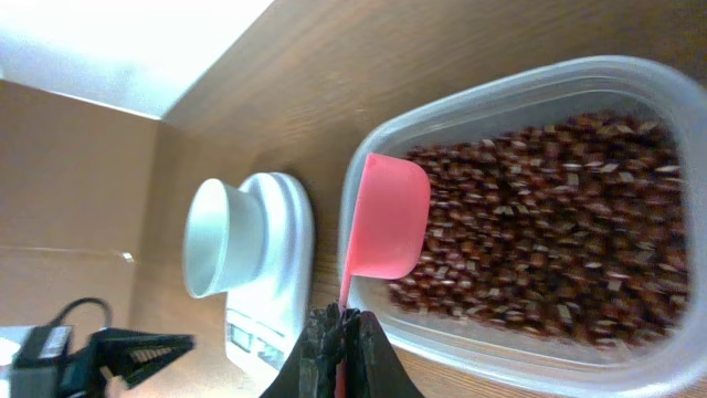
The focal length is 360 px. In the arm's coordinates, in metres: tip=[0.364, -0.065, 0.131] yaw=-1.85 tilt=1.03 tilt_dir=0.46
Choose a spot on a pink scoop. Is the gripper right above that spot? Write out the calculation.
Pink scoop: at (391, 210)
Where the gripper would land: (516, 316)
Error right in the image ≈ 0.001 m
Error up in the image ≈ 0.035 m
Image right, in the arm's axes = (cos(yaw), sin(yaw)) = (cos(-1.85), sin(-1.85)) = (-0.276, -0.961)
Image up, in the arm's axes = (-sin(yaw), cos(yaw)) = (0.961, -0.276)
Move = error right × image right + error up × image up = 0.001 × (-0.276, -0.961) + 0.035 × (0.961, -0.276) = (0.033, -0.011) m
Goal = tip + move = (0.364, -0.065) + (0.033, -0.011) = (0.397, -0.076) m
Distance to move = √(0.033² + (-0.011)²) = 0.035 m
Lined up (within 0.02 m)? 0.035 ≥ 0.02, so no
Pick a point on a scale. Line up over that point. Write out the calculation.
Scale: at (266, 303)
Where the gripper would land: (516, 316)
Error right in the image ≈ -0.267 m
Error up in the image ≈ -0.002 m
Image right, in the arm's axes = (cos(yaw), sin(yaw)) = (cos(-1.85), sin(-1.85)) = (-0.276, -0.961)
Image up, in the arm's axes = (-sin(yaw), cos(yaw)) = (0.961, -0.276)
Move = error right × image right + error up × image up = -0.267 × (-0.276, -0.961) + (-0.002) × (0.961, -0.276) = (0.072, 0.257) m
Goal = tip + move = (0.364, -0.065) + (0.072, 0.257) = (0.436, 0.192) m
Distance to move = √(0.072² + 0.257²) = 0.267 m
Already lined up (within 0.02 m)? 0.267 ≥ 0.02, so no
